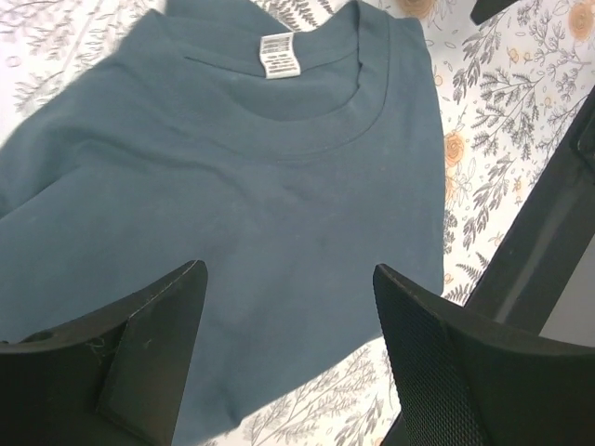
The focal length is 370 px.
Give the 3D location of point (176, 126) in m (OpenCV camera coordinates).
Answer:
(-0.080, -0.070, 0.255)

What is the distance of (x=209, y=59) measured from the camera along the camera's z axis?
10.15 inches

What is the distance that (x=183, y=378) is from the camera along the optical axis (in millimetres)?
123

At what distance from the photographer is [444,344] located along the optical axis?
7.9cm

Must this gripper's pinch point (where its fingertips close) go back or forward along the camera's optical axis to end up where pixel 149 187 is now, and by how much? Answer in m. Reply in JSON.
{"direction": "forward", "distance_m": 0.104}

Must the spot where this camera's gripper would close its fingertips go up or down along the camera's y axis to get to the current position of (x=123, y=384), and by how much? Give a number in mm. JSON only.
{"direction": "down", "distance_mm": 17}

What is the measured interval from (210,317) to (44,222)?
0.423ft

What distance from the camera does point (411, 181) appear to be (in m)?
0.33

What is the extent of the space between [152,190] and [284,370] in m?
0.18

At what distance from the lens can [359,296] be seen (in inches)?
12.77

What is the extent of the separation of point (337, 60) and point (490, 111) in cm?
17.2

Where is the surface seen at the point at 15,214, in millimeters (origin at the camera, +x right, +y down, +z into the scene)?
(-173, -8, 227)

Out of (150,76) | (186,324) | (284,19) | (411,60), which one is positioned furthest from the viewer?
(411,60)

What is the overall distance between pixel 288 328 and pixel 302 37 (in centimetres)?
23.3

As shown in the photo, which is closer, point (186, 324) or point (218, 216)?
point (186, 324)

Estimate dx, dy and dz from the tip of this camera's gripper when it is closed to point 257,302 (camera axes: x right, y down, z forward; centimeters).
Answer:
(-2.4, 4.3, 14.2)

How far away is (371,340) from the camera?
1.068ft

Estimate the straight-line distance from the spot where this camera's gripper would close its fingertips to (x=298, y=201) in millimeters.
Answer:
150

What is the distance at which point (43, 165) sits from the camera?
23.0 centimetres

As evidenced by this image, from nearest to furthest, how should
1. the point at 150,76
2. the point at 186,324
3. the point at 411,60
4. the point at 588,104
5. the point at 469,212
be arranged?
the point at 186,324, the point at 150,76, the point at 411,60, the point at 469,212, the point at 588,104

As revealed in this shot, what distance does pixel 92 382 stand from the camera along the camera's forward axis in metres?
0.07

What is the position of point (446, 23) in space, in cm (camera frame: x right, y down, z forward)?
(14.2, -18.4, 32.7)

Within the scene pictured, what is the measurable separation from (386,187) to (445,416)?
0.854 ft

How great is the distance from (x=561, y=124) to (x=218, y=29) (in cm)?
37.5

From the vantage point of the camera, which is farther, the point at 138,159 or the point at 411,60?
the point at 411,60

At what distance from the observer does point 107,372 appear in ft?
0.24

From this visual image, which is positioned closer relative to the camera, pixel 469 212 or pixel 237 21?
pixel 237 21
